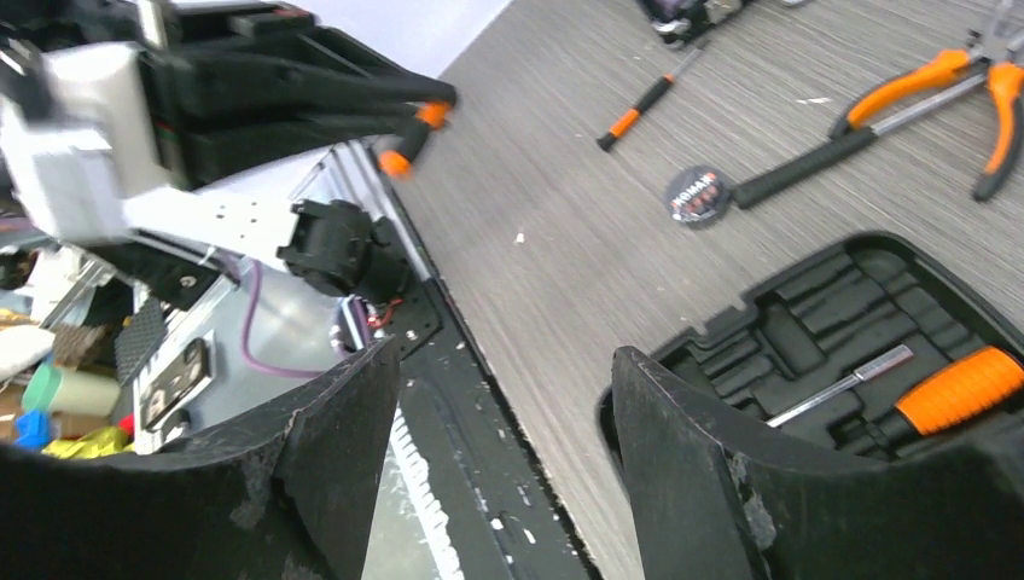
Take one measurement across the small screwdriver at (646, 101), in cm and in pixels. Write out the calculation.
Physical size ≈ 14.9 cm
Edge pixels: (600, 148), (709, 40)
Apparent size = √((709 − 600)² + (148 − 40)²) = 153 px
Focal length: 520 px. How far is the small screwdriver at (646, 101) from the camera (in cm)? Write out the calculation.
Distance from the camera = focal length × physical size ÷ apparent size = 520 × 14.9 ÷ 153 = 50.6 cm
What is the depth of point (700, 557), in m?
0.078
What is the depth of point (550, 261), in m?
0.527
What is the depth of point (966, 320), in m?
0.322
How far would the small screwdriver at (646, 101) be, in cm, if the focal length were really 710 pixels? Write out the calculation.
Distance from the camera = focal length × physical size ÷ apparent size = 710 × 14.9 ÷ 153 = 69.1 cm
